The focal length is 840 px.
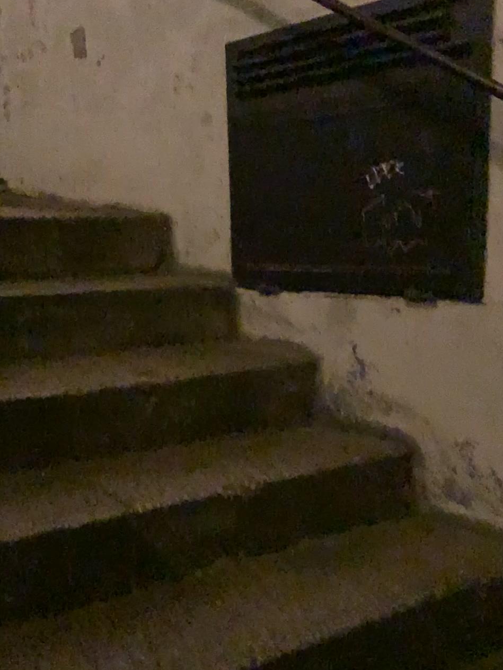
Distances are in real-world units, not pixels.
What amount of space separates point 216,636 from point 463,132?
1.07 metres

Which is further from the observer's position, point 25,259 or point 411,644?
point 25,259

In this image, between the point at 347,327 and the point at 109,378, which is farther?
the point at 347,327

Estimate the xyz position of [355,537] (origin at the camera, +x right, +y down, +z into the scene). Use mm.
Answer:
(221, 428, 1770)

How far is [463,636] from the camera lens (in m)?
1.61

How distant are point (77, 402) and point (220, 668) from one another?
69 centimetres

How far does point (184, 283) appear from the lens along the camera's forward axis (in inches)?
88.0

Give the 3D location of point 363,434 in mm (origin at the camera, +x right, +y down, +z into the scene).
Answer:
(263, 233, 1980)

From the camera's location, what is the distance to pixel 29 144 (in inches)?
120

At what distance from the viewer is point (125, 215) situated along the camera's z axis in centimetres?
239

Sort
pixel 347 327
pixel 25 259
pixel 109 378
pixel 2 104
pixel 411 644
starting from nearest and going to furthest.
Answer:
pixel 411 644 < pixel 109 378 < pixel 347 327 < pixel 25 259 < pixel 2 104

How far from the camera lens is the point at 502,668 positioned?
156 cm

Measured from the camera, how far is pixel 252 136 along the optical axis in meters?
2.17

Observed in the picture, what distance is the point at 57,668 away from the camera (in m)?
1.22

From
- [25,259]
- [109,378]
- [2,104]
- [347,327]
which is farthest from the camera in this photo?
[2,104]

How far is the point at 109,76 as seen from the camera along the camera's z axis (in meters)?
2.64

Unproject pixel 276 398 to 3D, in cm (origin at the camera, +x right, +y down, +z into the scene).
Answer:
(6, 16, 207)

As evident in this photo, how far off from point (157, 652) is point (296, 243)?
1.11 metres

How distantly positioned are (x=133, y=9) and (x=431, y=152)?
46.6 inches

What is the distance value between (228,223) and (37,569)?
3.79 feet

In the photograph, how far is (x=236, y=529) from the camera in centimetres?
165

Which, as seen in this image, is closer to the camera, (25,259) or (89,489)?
(89,489)

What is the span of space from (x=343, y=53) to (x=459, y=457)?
0.93 metres
